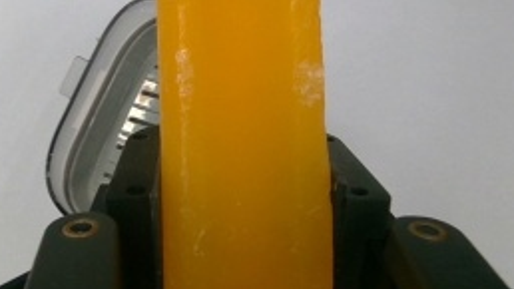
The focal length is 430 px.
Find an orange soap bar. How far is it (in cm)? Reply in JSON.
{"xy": [244, 148], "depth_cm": 8.2}
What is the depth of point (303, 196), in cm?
8.2
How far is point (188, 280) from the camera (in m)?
0.081
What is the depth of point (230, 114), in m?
0.083
